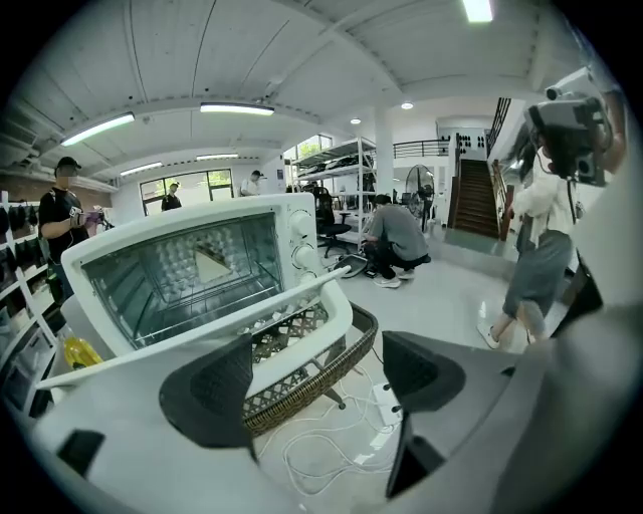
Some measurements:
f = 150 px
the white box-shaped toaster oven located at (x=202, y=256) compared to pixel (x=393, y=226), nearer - The white box-shaped toaster oven located at (x=202, y=256)
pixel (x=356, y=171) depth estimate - 2499 mm
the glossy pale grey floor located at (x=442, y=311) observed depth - 1112 mm
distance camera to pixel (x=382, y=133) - 2163 mm
